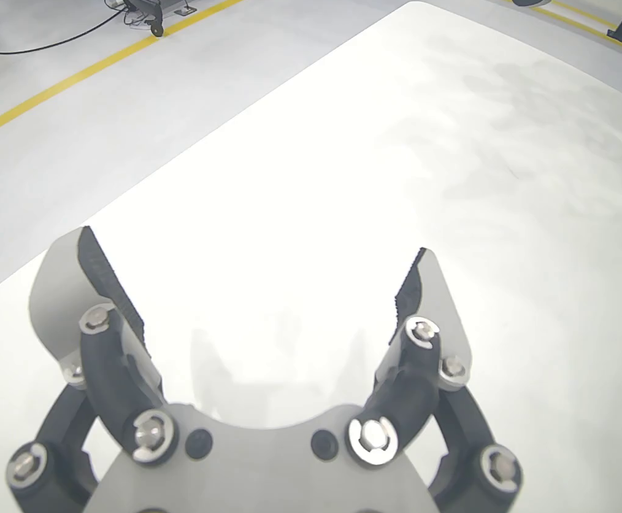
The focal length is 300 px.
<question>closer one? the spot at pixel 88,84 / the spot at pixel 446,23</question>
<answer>The spot at pixel 446,23</answer>
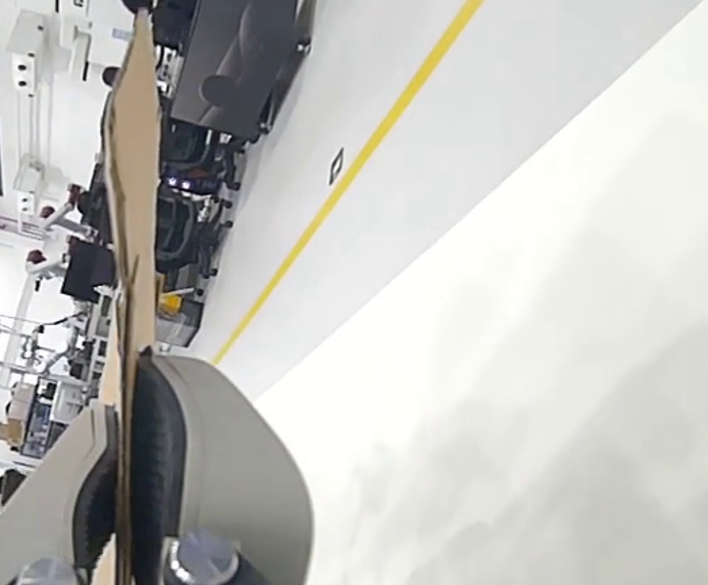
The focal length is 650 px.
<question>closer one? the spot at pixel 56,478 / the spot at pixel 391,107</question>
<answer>The spot at pixel 56,478</answer>
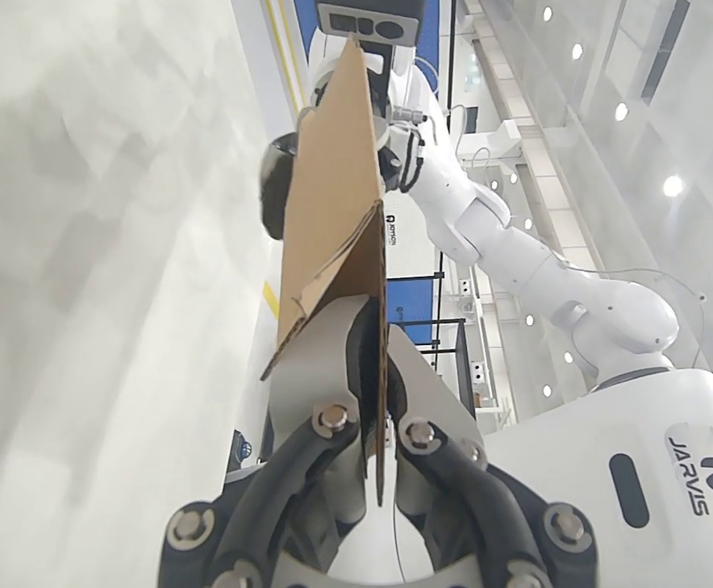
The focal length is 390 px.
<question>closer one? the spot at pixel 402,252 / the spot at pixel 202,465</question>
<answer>The spot at pixel 202,465</answer>
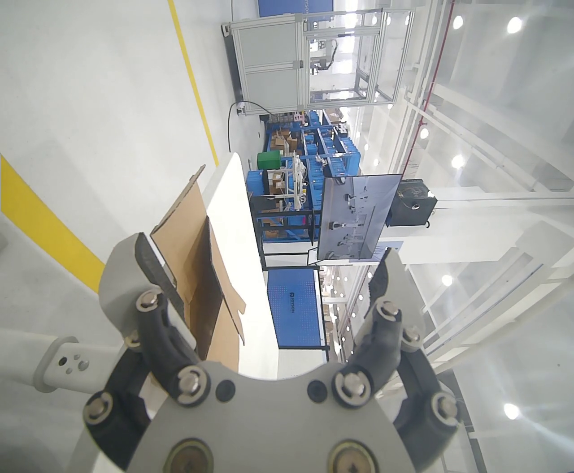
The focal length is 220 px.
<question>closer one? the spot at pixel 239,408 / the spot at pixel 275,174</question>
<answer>The spot at pixel 239,408</answer>
